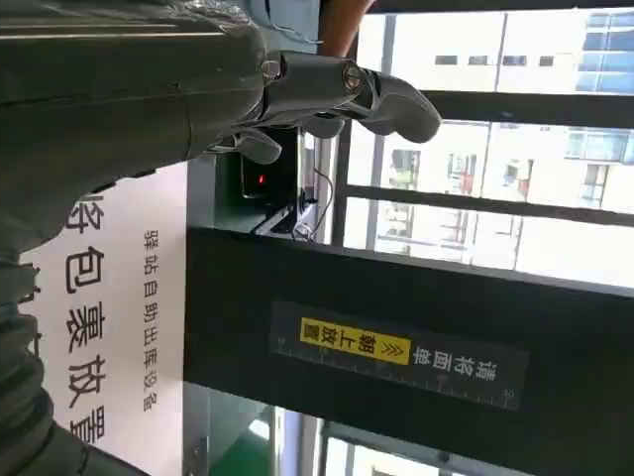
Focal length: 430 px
[request] Estimate how far from the lens point x=360, y=282 is. Use m. Return JSON.
[reply] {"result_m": 0.32}
[request] For point x=631, y=90 and point x=295, y=276, whose distance to the camera is larger? Return JSON.
[reply] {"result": "point x=631, y=90"}
[request] Distance of point x=325, y=428 relative to point x=631, y=90 (m)? Return JSON.
[reply] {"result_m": 3.04}
[request] How far back is point x=415, y=204 relative to point x=370, y=407, as seen by the camera (m)? Return JSON.
[reply] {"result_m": 2.55}
